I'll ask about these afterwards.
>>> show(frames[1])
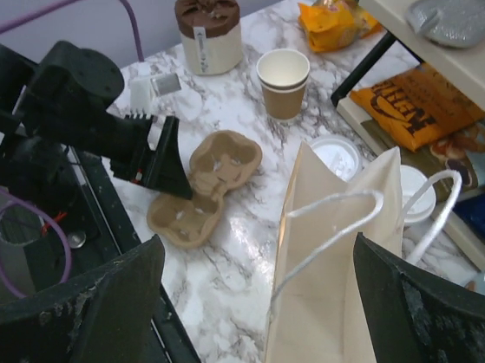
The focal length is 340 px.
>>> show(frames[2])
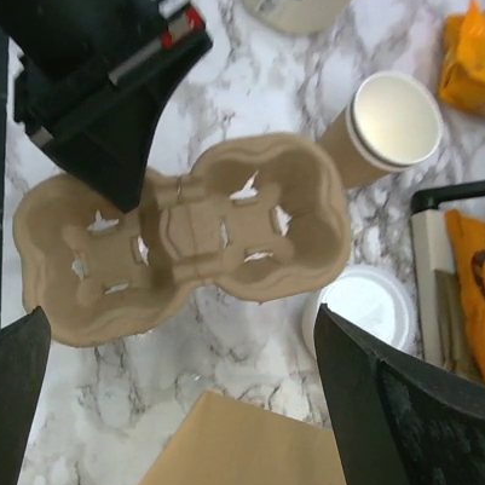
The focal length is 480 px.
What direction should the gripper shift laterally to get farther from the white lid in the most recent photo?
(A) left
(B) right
A
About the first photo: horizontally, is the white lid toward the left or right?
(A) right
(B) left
A
